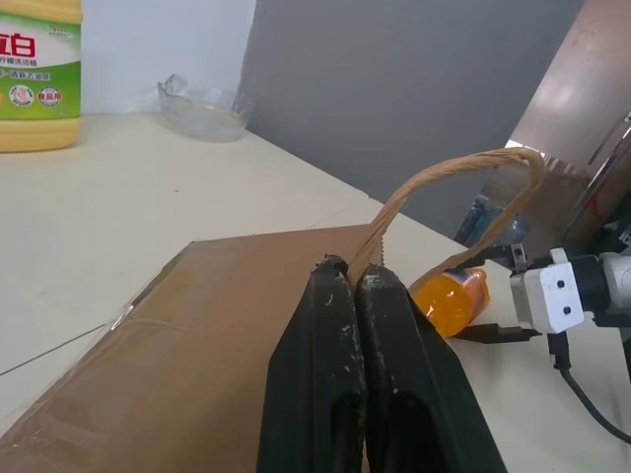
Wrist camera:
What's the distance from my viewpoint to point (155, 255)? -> 35.3 centimeters
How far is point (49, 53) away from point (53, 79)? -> 2.6 centimeters
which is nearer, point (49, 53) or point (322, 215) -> point (49, 53)
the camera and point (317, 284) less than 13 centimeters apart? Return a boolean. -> true
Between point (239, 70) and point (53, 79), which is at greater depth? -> point (239, 70)
